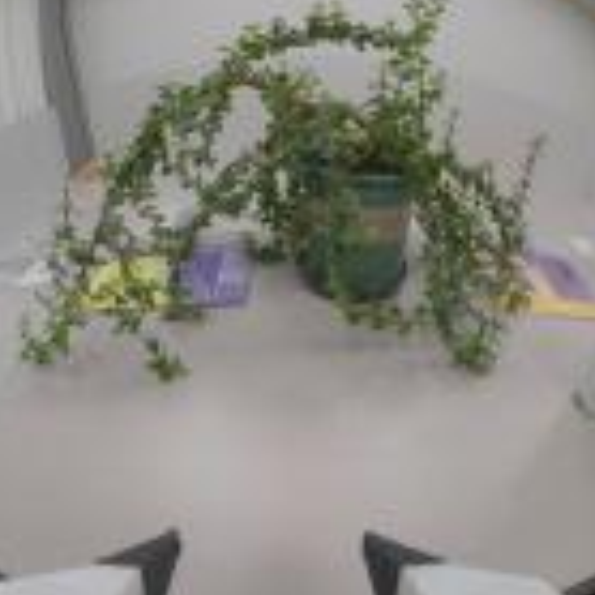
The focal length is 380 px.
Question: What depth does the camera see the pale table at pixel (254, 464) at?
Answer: 28.9cm.

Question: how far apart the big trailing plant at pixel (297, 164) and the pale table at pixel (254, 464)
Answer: 31.6cm.

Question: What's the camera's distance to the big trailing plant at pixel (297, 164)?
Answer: 40.7cm.

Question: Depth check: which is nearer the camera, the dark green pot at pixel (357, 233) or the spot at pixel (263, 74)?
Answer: The dark green pot at pixel (357, 233).

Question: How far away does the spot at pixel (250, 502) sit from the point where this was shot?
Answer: 26.0cm.

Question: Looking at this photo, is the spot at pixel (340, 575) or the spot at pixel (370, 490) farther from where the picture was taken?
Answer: The spot at pixel (370, 490).

